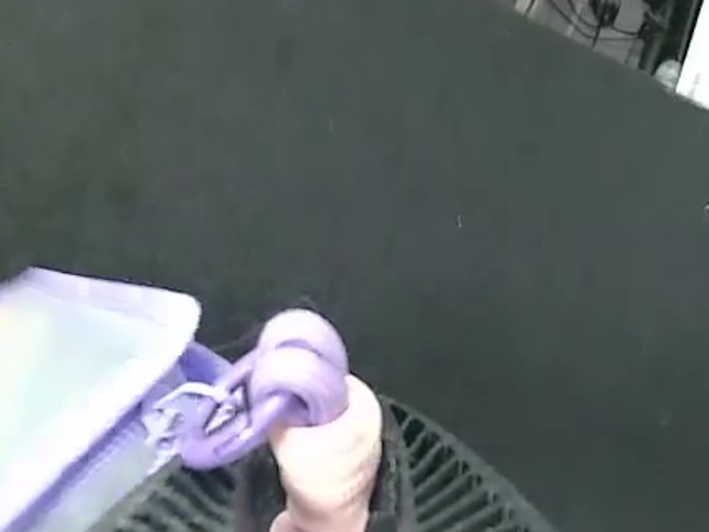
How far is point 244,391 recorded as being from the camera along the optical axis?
117mm

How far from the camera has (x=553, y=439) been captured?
0.32 metres

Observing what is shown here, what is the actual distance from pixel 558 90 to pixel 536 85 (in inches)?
0.43

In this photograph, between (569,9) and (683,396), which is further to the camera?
(569,9)

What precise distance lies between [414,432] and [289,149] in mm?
238

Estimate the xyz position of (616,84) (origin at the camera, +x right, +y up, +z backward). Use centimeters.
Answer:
(12.9, 8.9, -37.3)

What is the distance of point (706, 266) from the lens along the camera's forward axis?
1.157 ft

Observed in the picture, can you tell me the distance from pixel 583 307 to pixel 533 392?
47 millimetres

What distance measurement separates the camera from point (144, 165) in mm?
335

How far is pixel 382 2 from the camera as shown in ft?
1.21

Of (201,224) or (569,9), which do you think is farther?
(569,9)

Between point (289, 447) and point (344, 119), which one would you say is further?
point (344, 119)

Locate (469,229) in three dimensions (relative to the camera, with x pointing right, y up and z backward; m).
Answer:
(0.053, 0.017, -0.345)

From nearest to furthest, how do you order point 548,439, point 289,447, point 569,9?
1. point 289,447
2. point 548,439
3. point 569,9

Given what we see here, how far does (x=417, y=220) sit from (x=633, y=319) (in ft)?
0.35

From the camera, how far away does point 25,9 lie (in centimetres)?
34.7

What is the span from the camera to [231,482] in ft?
0.36

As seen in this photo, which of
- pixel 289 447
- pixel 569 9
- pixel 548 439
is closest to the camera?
pixel 289 447

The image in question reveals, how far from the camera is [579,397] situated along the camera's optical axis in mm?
330

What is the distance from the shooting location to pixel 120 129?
33.8cm

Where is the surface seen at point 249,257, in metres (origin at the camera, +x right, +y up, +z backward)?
(-0.046, 0.004, -0.330)

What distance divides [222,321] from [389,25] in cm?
16.3

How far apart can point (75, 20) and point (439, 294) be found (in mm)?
204
